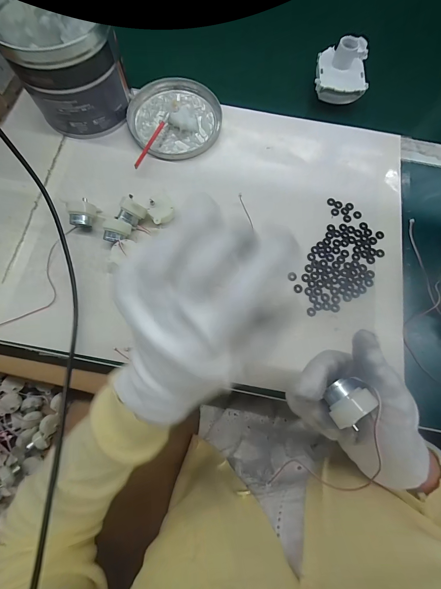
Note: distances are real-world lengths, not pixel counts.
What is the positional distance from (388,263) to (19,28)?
1.758 feet

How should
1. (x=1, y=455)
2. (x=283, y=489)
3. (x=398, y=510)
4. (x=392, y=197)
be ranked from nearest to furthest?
1. (x=398, y=510)
2. (x=283, y=489)
3. (x=392, y=197)
4. (x=1, y=455)

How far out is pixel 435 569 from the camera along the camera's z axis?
156 millimetres

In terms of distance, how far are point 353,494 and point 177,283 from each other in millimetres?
229

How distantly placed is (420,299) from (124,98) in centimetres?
45.8

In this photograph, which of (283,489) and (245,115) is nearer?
(283,489)

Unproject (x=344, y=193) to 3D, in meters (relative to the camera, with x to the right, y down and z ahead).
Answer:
(0.168, -0.136, 0.333)

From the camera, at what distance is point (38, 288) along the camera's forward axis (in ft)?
0.94

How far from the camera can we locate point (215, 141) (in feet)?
1.14

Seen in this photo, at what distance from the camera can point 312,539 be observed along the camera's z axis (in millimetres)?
181

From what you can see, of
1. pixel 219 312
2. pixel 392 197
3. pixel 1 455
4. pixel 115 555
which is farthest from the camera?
pixel 1 455

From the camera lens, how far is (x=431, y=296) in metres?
0.29

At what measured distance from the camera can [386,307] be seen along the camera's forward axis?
0.965ft

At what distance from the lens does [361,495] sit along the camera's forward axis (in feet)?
0.67

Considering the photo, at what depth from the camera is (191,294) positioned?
0.14 m

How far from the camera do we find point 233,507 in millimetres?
212

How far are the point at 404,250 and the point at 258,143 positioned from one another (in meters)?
0.24

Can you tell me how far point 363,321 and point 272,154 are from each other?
253 mm

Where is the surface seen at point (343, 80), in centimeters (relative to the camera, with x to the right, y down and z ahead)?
(17.6, -30.7, 35.3)

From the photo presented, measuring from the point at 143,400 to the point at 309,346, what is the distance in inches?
7.23

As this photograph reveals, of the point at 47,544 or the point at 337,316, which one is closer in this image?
the point at 47,544

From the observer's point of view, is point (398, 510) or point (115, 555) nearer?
point (398, 510)

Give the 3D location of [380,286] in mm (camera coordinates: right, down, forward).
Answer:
(194, -10, 300)
